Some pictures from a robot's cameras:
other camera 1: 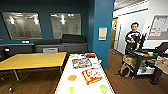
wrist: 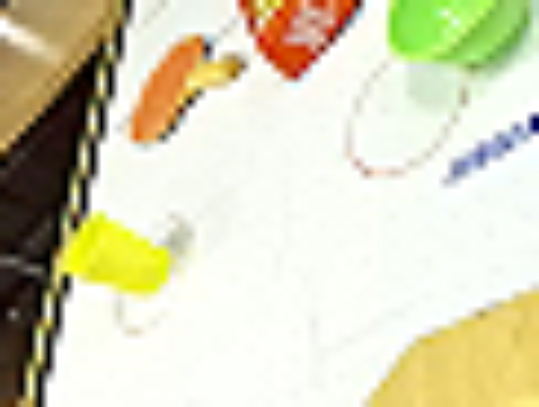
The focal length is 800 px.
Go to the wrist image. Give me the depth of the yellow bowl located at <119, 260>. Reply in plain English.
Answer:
It's about 77.4 cm away.
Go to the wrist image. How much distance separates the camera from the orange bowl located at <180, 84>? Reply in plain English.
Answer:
About 96.6 cm from the camera.
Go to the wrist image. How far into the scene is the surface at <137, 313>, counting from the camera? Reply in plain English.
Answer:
Close to 82.1 cm.
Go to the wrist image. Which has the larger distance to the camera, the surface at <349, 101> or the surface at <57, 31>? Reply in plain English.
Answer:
That would be the surface at <57, 31>.
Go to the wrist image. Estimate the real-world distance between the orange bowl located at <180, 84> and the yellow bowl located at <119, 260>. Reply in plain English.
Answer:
The distance is about 27.7 cm.
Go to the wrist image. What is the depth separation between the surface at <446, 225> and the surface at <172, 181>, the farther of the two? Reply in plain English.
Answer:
By about 38.4 cm.
